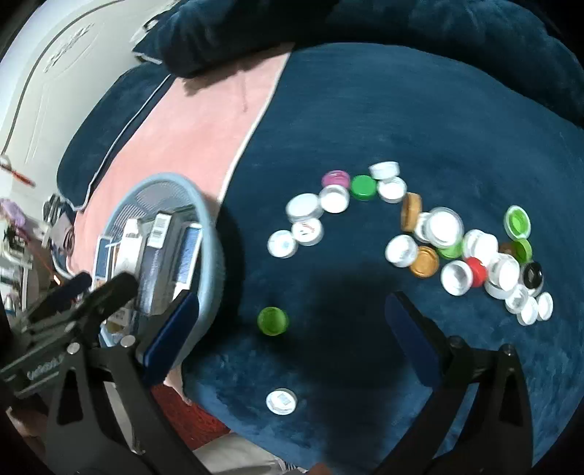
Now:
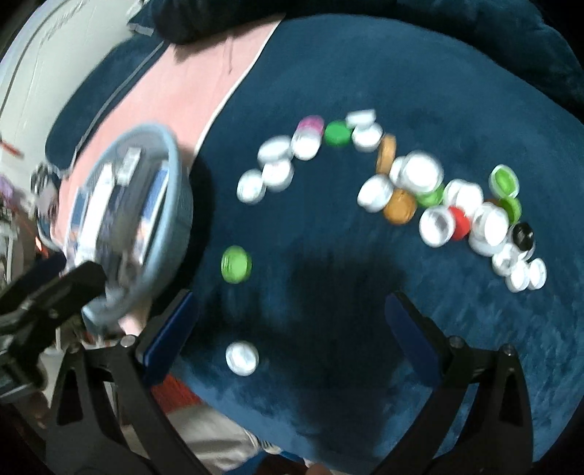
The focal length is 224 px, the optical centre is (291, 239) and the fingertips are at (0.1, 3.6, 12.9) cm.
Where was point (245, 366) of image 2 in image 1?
[283, 407]
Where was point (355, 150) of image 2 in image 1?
[381, 203]
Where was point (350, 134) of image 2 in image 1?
[376, 185]
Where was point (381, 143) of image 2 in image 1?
[405, 196]
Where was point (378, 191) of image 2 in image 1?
[405, 249]
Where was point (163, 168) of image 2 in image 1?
[195, 226]
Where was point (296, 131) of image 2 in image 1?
[324, 185]
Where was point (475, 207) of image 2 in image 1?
[491, 257]
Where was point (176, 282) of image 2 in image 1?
[210, 334]
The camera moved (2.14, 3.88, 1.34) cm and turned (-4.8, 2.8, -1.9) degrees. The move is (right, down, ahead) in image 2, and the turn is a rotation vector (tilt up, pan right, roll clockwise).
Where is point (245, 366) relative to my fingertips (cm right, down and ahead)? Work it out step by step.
Same point in image 1: (283, 407)
Lens distortion: too large to triangulate
Depth ≈ 18.9 cm
Right of the camera ≈ -4.4 cm
Down from the camera ≈ 12.3 cm
From the fingertips = (right, down, depth) - fingertips = (-4.4, 12.3, 18.9) - (0.1, 3.6, 12.9) = (-4.5, 8.7, 6.0) cm
Between the fingers? no
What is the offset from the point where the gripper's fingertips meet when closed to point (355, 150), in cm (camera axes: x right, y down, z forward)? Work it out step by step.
Same point in image 1: (381, 203)
Lens distortion: too large to triangulate
Depth ≈ 21.9 cm
Right of the camera ≈ 6.9 cm
Down from the camera ≈ -9.5 cm
From the fingertips = (right, down, depth) - fingertips = (6.9, -9.5, 21.9) - (0.1, 3.6, 12.9) = (6.8, -13.1, 9.0) cm
Between the fingers? no
